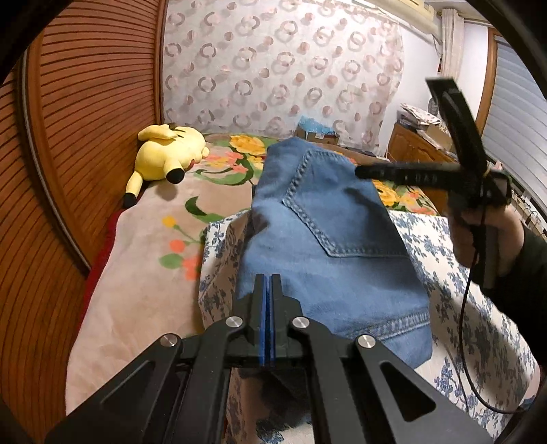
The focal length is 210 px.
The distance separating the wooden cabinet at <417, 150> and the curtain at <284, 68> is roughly 53.6 inches.
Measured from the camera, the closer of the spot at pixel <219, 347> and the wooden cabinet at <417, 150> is the spot at pixel <219, 347>.
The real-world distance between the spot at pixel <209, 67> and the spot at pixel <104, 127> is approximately 52.9 inches.
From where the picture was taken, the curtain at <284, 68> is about 53.0 inches away.
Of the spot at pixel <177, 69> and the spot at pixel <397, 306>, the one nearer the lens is the spot at pixel <397, 306>.
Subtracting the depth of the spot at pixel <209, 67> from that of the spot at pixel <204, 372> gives -48.0 inches.
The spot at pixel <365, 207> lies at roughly 7.6 inches from the camera.
